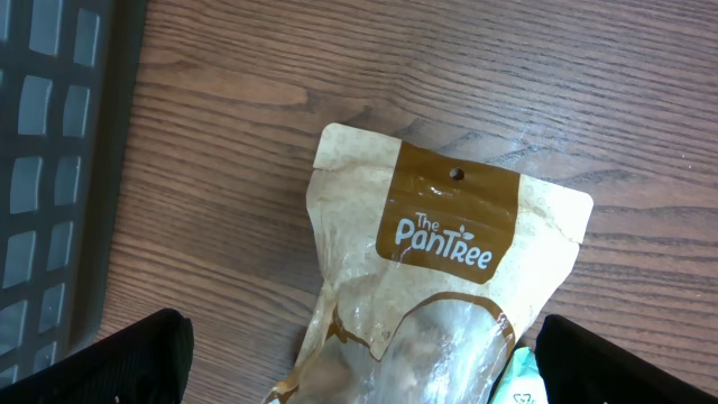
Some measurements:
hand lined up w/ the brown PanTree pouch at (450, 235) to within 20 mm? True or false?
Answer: False
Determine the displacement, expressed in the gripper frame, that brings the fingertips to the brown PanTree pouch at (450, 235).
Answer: Right 45 mm / down 22 mm / forward 86 mm
